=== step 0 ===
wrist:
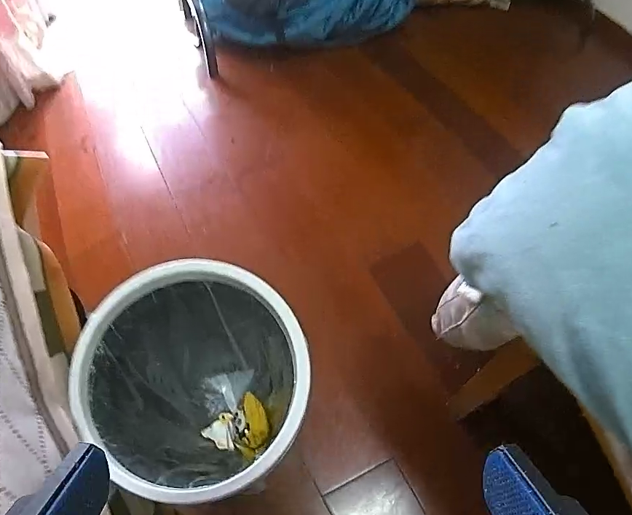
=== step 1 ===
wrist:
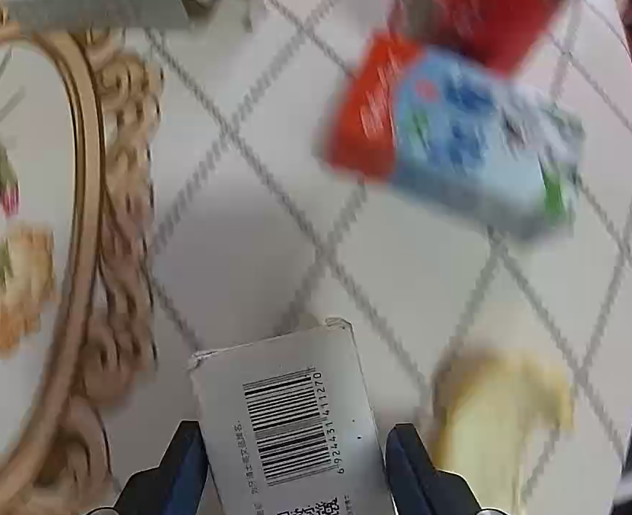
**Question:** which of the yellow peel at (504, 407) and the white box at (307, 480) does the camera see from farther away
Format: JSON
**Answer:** {"value": "yellow peel"}

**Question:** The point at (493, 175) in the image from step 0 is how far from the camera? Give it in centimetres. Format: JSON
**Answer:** {"value_cm": 90.2}

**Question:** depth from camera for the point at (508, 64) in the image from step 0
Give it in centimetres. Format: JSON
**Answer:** {"value_cm": 113.5}

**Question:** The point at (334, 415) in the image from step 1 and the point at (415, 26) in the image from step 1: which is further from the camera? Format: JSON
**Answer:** {"value": "point at (415, 26) in the image from step 1"}

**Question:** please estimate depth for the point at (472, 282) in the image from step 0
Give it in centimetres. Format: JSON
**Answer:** {"value_cm": 31.0}

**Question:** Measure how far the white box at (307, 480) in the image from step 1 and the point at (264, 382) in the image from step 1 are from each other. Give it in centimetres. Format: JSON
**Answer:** {"value_cm": 2.7}

